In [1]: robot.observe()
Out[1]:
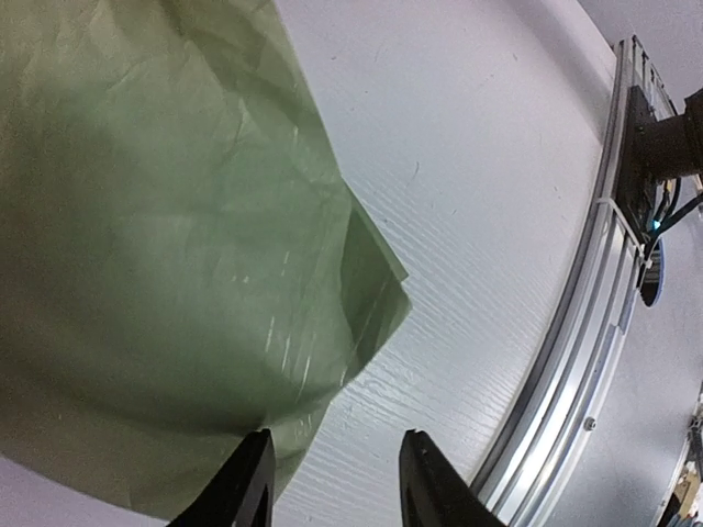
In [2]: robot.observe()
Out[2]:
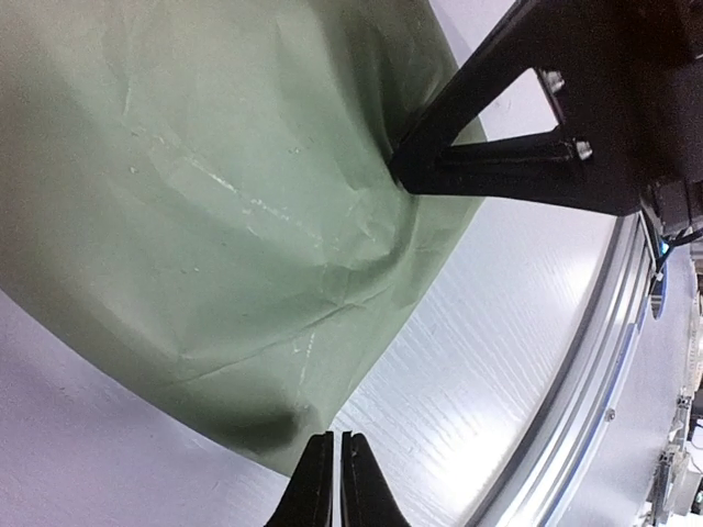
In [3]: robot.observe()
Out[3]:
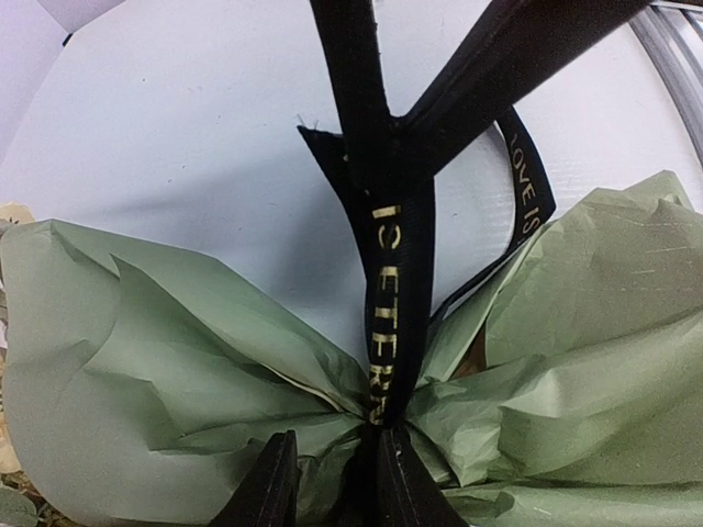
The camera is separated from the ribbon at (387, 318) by 3.6 inches.
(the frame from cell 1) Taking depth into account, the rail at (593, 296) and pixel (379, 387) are 7.5 inches apart.
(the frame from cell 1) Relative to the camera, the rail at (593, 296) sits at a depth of 9.5 inches.
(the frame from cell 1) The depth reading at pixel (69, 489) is 4.5 inches.
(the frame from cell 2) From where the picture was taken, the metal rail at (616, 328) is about 9.1 inches away.
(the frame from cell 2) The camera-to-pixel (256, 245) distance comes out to 4.2 inches.
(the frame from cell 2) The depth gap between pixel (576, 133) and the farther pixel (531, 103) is 4.3 inches.
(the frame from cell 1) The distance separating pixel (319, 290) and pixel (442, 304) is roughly 2.8 inches.
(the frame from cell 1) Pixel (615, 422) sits 10.1 inches from the camera.
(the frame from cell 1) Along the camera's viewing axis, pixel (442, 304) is 7.7 inches out.
